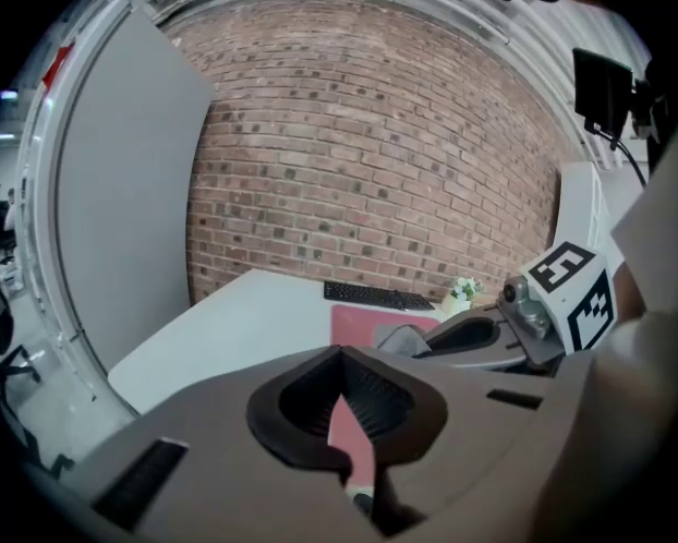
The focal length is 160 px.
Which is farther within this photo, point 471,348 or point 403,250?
point 403,250

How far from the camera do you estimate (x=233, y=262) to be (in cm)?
63.7

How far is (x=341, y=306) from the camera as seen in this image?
0.51 m

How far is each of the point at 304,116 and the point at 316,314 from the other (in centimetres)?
71.2

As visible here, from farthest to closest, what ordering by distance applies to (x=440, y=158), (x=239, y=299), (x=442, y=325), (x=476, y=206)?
1. (x=476, y=206)
2. (x=440, y=158)
3. (x=239, y=299)
4. (x=442, y=325)

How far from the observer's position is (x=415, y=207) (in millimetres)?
604

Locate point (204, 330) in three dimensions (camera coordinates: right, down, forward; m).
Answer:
(-0.275, 0.123, 0.271)

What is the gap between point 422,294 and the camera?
0.73m

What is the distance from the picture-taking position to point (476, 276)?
715 mm

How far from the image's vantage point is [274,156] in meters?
0.52

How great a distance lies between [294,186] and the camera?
56.3 cm

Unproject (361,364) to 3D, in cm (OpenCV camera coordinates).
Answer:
(1.1, 4.8, 7.8)

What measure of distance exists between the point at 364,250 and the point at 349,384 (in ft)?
1.94

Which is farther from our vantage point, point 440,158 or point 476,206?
point 476,206

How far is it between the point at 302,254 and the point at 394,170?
19.35 inches

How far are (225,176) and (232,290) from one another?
1.543 feet

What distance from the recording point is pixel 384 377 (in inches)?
2.51

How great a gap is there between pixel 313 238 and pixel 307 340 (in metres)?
0.40

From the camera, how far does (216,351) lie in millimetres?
238

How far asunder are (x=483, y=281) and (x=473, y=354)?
92.3cm

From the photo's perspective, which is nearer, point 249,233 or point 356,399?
point 356,399

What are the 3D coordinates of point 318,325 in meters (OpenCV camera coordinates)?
(-0.050, 0.134, 0.396)

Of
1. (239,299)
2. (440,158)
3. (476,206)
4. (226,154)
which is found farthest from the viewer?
(476,206)
